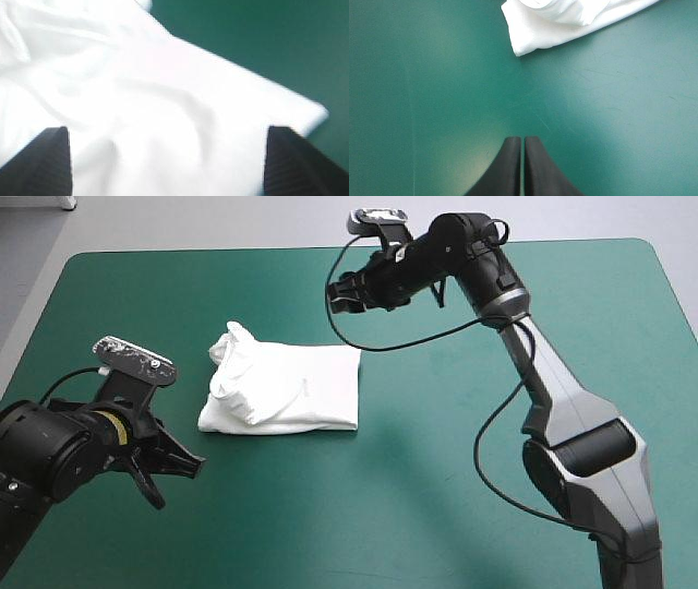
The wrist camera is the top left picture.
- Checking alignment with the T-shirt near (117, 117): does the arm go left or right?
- Left
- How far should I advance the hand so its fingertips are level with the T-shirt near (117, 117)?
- 7.0 inches
